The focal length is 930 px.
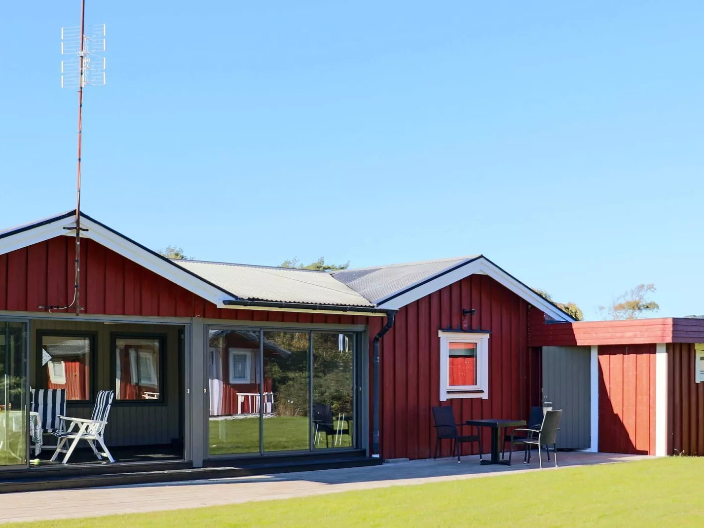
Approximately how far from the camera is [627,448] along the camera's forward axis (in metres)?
16.0

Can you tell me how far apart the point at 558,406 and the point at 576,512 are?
307 inches

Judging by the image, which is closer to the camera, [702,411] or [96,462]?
[96,462]

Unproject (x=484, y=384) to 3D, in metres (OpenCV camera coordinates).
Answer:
(2.31, 2.10, 16.25)

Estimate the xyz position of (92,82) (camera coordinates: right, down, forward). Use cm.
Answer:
(-309, -216, 1095)

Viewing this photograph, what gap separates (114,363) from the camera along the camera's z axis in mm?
15569

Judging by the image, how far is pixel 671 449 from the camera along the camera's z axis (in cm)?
1550

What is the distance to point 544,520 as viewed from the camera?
8.65 metres

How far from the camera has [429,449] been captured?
1542cm

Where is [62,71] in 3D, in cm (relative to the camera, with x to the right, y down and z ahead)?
(-346, -231, 1102)

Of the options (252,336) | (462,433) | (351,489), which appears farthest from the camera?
(462,433)

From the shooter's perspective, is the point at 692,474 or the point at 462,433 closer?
the point at 692,474

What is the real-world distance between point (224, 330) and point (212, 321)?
26cm

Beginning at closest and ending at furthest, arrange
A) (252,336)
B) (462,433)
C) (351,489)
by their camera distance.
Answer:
1. (351,489)
2. (252,336)
3. (462,433)

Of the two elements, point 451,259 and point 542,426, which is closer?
point 542,426

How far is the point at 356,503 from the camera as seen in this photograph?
379 inches

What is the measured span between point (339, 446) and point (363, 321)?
197 cm

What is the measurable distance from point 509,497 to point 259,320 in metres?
4.65

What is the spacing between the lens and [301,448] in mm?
13738

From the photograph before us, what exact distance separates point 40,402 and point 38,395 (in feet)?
0.39

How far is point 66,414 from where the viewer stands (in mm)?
14552

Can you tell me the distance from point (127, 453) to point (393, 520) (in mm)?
6876

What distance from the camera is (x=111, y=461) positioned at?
478 inches
